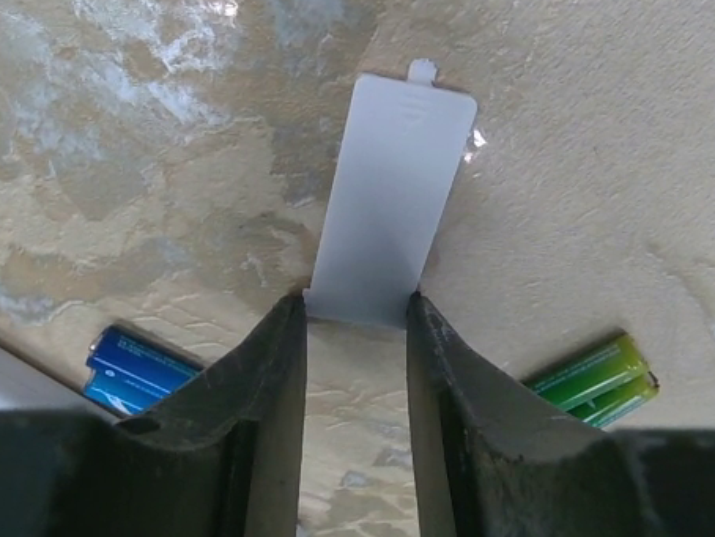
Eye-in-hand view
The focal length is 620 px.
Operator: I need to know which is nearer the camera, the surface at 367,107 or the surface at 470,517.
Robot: surface at 470,517
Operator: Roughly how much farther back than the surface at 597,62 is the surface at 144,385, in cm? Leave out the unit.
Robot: 4.0
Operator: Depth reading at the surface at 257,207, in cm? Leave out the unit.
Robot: 13.4
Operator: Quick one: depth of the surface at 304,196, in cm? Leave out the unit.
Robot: 13.2
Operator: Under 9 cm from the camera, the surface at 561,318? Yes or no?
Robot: No.
